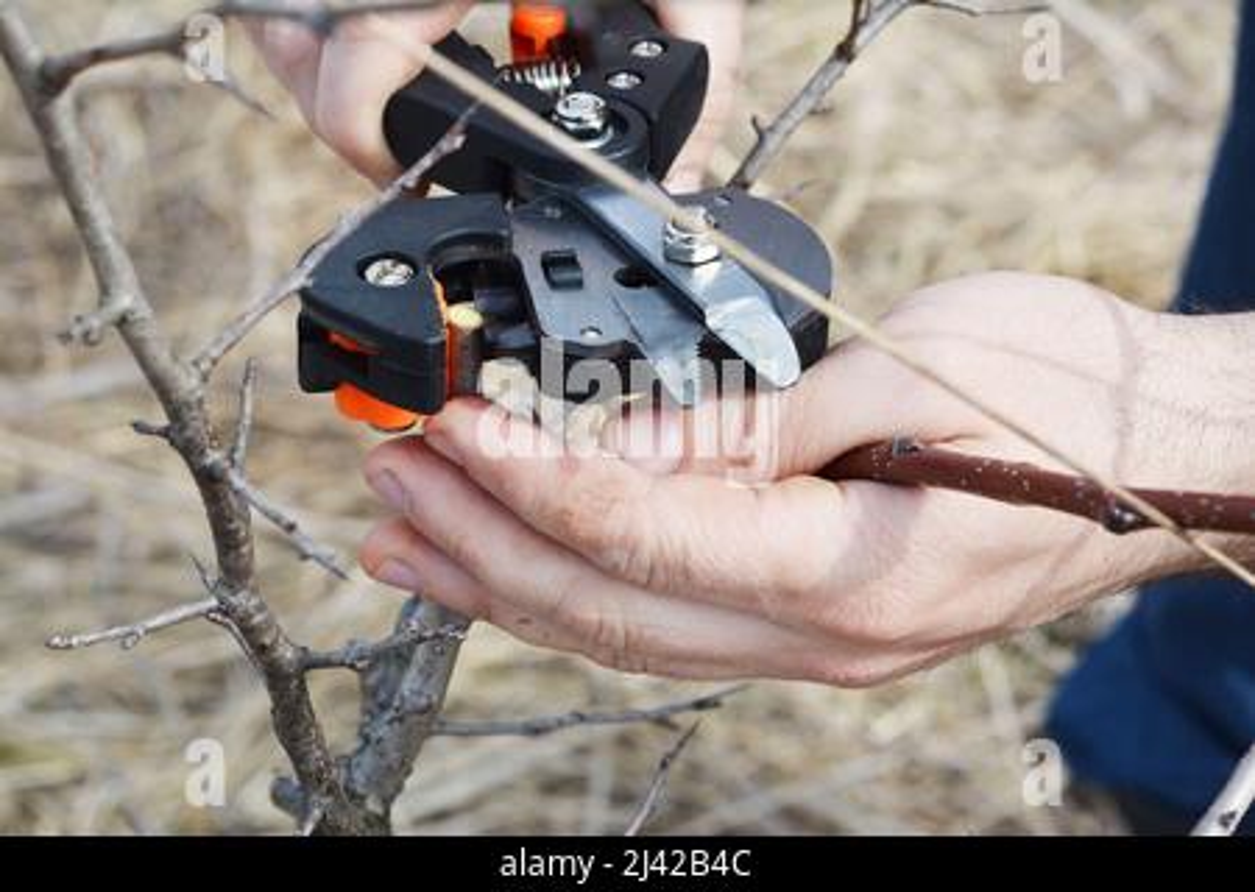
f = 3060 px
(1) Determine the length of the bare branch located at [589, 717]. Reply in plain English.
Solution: I'd say 7.3 centimetres.
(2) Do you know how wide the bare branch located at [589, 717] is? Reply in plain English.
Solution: Roughly 0.3 centimetres.
